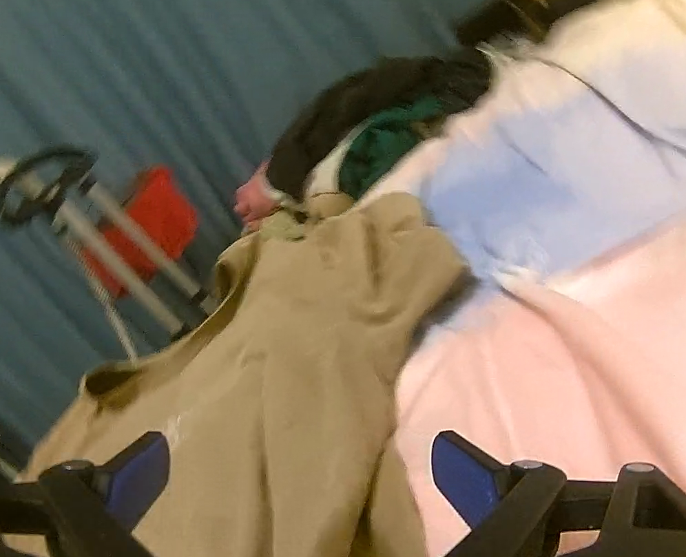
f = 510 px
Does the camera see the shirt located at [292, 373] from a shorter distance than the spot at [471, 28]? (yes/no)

Yes

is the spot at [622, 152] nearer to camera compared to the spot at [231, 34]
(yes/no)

Yes

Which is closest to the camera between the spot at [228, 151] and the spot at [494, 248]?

The spot at [494, 248]

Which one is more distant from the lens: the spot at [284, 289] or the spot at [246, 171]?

The spot at [246, 171]

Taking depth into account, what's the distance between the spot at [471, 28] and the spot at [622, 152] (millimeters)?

About 1278 millimeters

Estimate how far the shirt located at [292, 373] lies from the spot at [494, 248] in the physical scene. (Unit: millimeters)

About 163 millimeters

